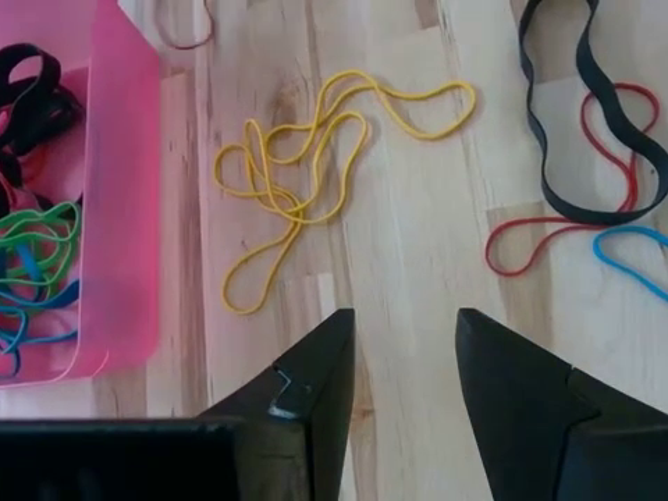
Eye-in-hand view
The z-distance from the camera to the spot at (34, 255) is 13 inches.
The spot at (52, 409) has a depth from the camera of 13 inches.
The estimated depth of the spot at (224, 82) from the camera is 13 inches.
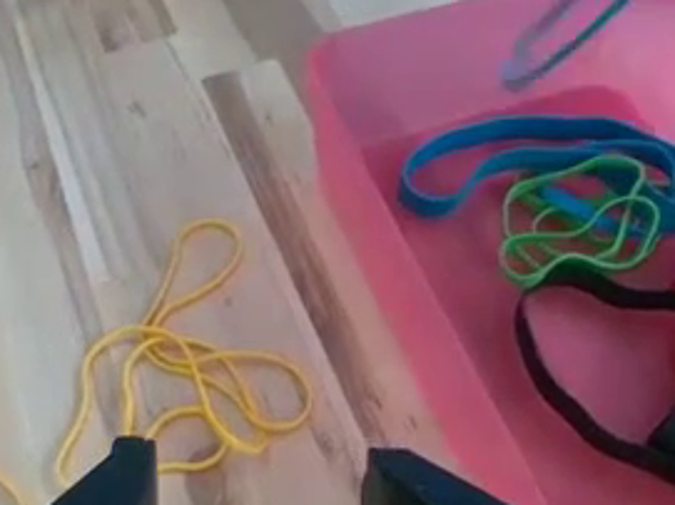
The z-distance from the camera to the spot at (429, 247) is 15 inches.
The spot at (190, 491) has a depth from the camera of 12 inches.
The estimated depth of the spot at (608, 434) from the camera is 13 inches.
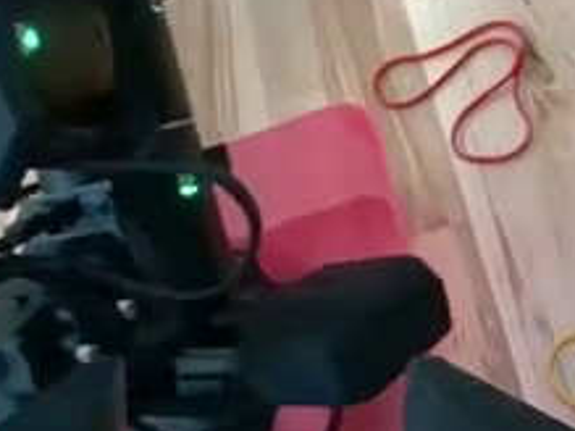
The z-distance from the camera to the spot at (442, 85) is 18 inches.
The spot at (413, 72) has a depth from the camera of 18 inches.
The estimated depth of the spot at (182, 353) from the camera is 10 inches.
